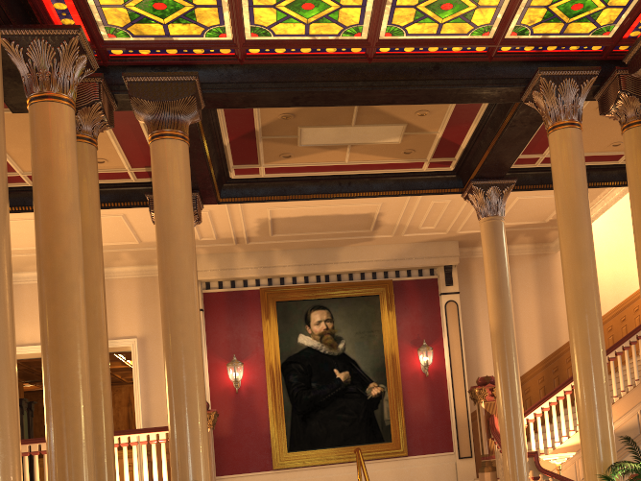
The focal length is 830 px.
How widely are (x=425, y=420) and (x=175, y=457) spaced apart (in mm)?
8876

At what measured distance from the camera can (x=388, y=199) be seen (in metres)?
13.6

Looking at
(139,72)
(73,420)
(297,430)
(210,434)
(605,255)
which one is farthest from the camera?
(605,255)

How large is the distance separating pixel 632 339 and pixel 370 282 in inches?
216

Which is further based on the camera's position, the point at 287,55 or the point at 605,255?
the point at 605,255

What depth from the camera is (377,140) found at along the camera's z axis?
11001 mm

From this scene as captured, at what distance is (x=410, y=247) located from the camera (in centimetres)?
1624

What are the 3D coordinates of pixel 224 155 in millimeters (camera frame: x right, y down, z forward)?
(-1195, -1025, 11139)

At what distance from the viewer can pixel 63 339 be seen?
7.01 meters

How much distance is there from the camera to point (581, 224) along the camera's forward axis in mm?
8326

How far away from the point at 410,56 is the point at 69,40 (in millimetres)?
3188

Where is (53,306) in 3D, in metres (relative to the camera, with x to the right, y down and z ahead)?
(-2.11, 0.56, 7.07)

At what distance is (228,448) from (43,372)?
8.91 metres

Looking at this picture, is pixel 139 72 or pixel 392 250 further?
pixel 392 250

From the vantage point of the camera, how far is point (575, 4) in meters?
8.06

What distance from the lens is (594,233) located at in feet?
56.3

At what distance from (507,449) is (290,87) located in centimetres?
550

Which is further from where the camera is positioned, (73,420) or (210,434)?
(210,434)

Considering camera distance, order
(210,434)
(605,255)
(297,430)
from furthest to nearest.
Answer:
(605,255), (297,430), (210,434)

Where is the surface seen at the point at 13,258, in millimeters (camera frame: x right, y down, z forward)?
(-5212, 396, 15502)

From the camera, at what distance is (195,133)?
9751mm

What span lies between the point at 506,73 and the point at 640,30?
140cm

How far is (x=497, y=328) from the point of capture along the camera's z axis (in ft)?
37.0
